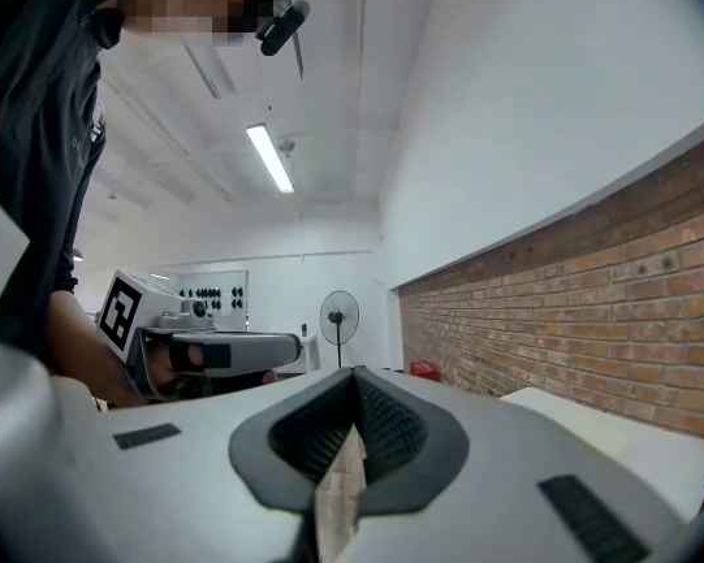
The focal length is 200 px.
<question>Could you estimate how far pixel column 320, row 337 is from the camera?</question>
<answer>~319.3cm</answer>
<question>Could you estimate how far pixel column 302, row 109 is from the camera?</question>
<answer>~164.3cm</answer>
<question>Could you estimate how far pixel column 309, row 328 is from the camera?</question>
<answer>~321.4cm</answer>
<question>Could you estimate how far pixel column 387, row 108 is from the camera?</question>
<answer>~162.2cm</answer>
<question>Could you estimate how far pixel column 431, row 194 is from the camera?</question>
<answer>~136.0cm</answer>
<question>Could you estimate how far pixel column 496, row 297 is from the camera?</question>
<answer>~94.9cm</answer>
